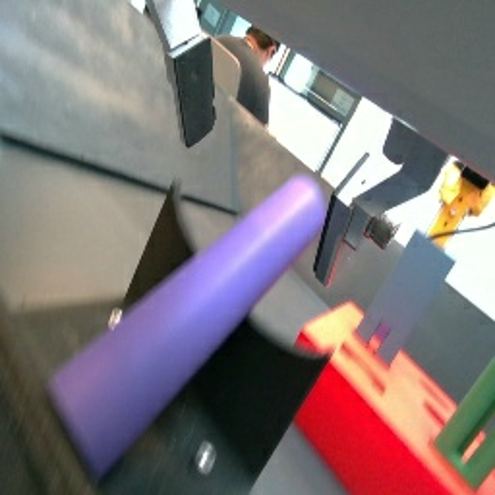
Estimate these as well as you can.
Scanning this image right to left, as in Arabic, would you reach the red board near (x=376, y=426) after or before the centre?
before
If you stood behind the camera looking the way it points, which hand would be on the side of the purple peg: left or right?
left
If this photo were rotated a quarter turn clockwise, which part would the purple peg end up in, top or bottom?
top
